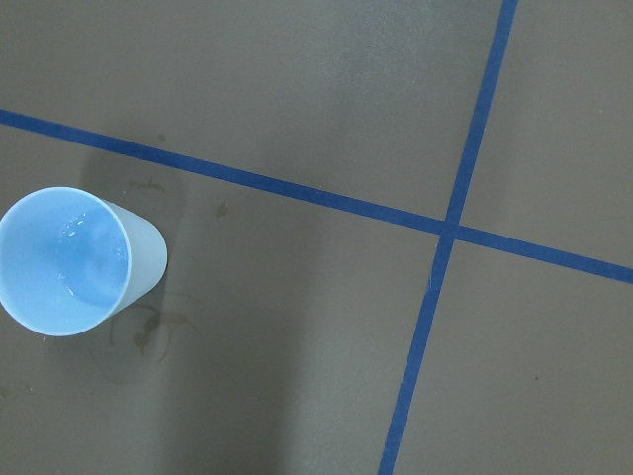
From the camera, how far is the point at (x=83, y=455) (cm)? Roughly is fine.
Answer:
~32 cm.
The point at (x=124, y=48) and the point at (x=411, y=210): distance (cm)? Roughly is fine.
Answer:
~23 cm.
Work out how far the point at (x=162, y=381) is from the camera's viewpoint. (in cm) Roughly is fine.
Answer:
~32 cm.
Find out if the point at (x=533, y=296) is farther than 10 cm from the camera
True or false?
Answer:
True.
